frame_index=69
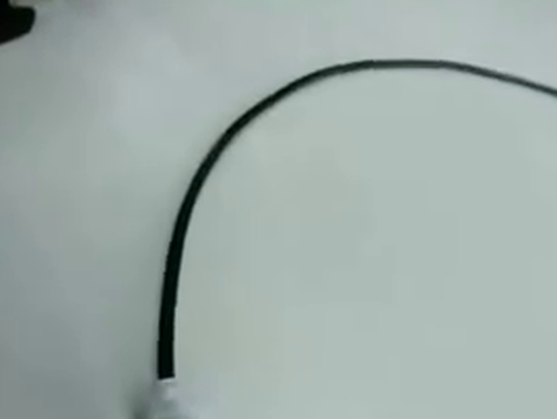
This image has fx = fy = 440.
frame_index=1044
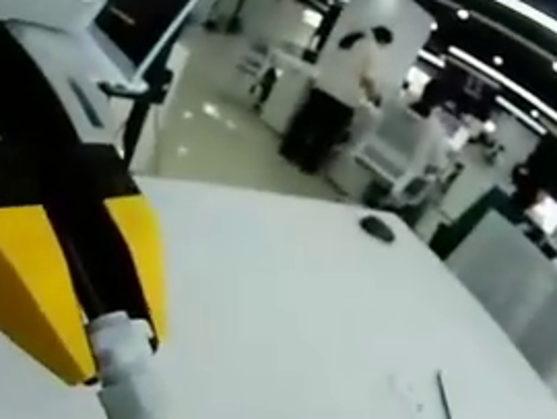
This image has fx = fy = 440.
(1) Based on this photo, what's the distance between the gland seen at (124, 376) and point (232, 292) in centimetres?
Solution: about 45.4 centimeters
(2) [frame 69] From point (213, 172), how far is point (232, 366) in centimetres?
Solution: about 10.9 centimeters
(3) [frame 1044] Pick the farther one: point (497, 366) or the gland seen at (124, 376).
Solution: point (497, 366)
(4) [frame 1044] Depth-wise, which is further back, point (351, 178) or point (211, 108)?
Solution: point (211, 108)
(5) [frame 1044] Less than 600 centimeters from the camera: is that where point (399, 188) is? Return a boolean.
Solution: true
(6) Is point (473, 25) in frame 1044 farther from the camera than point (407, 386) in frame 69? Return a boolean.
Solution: true
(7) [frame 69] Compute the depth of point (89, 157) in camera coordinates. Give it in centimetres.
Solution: about 23.3 centimeters
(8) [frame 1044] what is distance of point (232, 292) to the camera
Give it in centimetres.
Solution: about 54.9 centimeters
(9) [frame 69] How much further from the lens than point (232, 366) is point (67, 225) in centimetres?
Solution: about 3.9 centimeters
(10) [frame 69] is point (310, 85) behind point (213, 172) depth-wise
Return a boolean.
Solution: true
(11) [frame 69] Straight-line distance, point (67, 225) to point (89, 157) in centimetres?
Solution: about 5.3 centimeters
